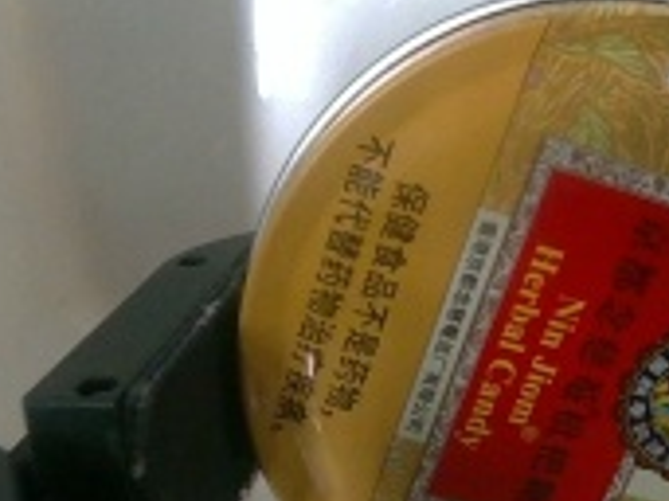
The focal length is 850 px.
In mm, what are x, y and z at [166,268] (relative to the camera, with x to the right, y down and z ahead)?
(-17, 2, 95)

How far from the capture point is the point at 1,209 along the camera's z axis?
148 mm

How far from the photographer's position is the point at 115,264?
0.494 feet

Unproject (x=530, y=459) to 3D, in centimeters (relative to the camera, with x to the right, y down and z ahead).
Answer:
(2.0, 2.1, 8.3)

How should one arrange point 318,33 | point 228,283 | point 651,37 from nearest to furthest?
1. point 651,37
2. point 228,283
3. point 318,33

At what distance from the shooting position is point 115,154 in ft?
0.46

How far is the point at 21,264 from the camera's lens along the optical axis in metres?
0.15

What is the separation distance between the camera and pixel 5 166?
14.4cm

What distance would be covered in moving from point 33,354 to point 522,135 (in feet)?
0.38

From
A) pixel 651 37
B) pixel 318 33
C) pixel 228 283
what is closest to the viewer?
pixel 651 37

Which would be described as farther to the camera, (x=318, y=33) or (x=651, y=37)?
(x=318, y=33)

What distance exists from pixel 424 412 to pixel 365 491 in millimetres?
11

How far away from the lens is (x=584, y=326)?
7.8 centimetres

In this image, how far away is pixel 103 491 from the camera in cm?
7.3

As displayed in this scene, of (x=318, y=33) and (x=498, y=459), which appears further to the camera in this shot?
(x=318, y=33)

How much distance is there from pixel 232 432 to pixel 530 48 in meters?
0.05

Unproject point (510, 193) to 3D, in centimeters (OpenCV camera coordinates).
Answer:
(1.6, -0.5, 7.5)

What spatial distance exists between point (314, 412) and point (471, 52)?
0.04 m

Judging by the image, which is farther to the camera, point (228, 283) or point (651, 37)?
point (228, 283)

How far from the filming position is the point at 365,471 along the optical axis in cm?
8.6

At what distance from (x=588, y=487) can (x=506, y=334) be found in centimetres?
1.9

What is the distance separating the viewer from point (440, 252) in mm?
78
